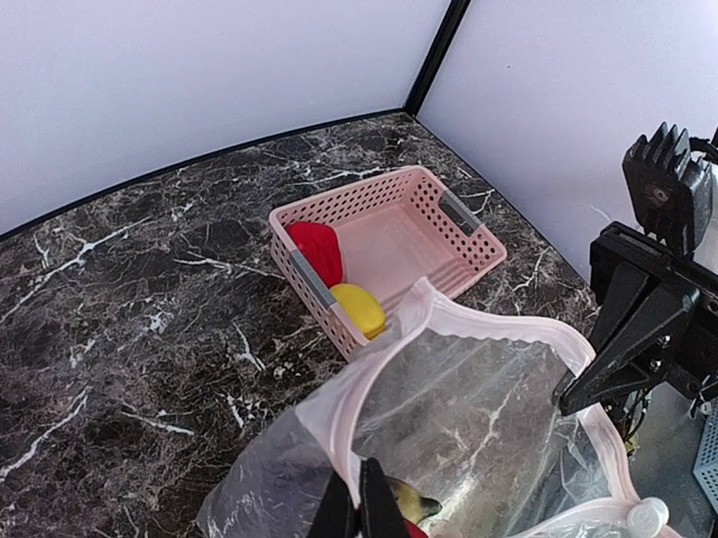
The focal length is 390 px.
The nearer to the camera, of the surface at x=380, y=52 and the surface at x=176, y=383, is the surface at x=176, y=383.
Of the surface at x=132, y=330 and the surface at x=255, y=197, the shallower in depth is the surface at x=132, y=330.
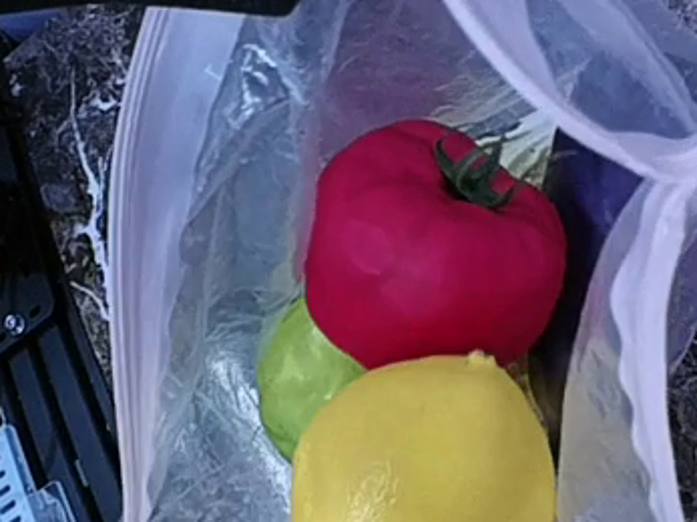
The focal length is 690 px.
The nearer to the camera, of the surface at x=1, y=402 and the surface at x=543, y=268, is the surface at x=543, y=268.
Of the surface at x=41, y=360 and the surface at x=161, y=135, the shallower in depth is the surface at x=161, y=135.
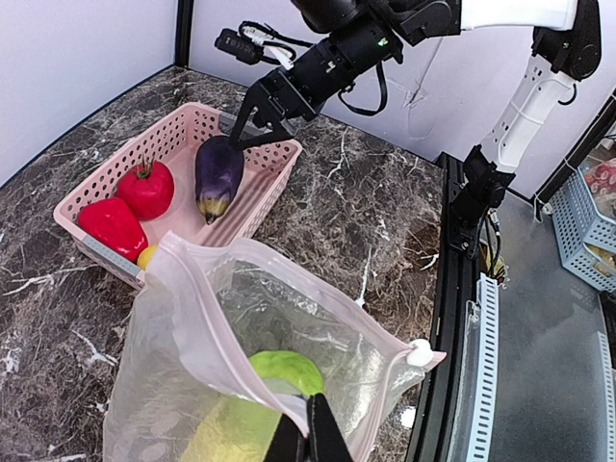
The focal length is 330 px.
The nearer to the camera, of the surface at x=55, y=391 and the surface at x=104, y=307, is the surface at x=55, y=391.
Of the surface at x=203, y=200 and the surface at x=450, y=83, the shallower in depth is the surface at x=203, y=200.
